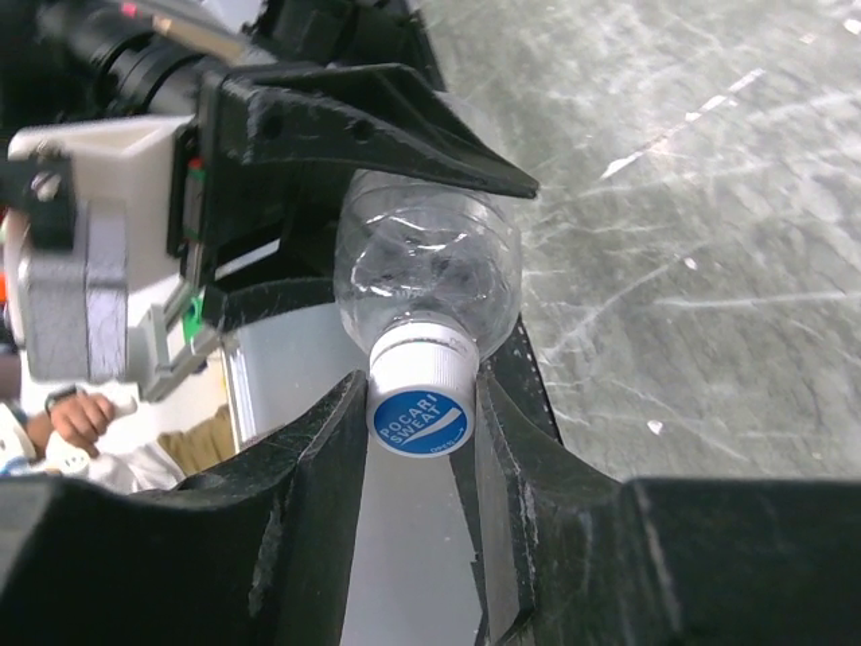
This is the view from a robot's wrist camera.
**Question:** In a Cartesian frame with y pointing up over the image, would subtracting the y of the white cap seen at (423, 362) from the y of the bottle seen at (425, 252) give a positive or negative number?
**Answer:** positive

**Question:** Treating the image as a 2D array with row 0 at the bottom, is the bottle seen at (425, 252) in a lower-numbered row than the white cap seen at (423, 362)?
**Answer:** no

